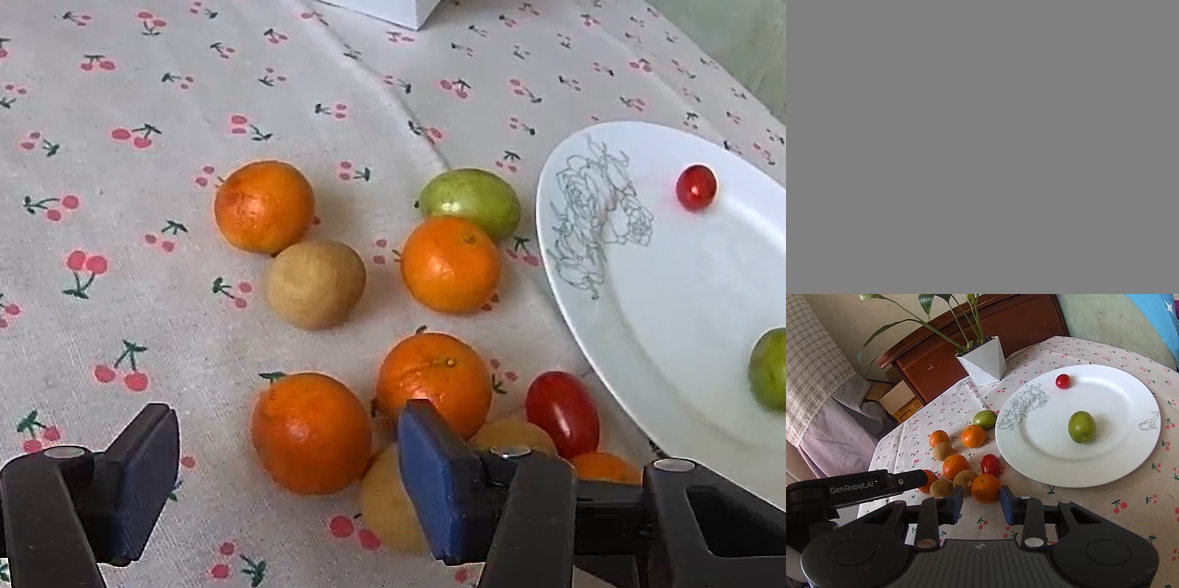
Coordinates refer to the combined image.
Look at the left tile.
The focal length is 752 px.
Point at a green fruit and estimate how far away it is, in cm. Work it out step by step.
Location: (471, 199)
Endpoints: (427, 183), (522, 217)
Size in pixels = √((522 - 427)² + (217 - 183)²) = 101 px
Actual size ≈ 3.6 cm
Depth = focal length · actual size / size in pixels = 752 · 3.6 / 101 = 26.8 cm
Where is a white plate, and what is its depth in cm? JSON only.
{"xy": [676, 290], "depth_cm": 27.4}
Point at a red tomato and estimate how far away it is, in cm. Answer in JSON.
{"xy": [563, 412], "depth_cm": 20.8}
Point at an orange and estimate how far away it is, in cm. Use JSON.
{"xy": [312, 435], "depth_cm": 17.2}
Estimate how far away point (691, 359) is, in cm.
25.1
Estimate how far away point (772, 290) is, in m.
0.29
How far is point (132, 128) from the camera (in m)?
0.27
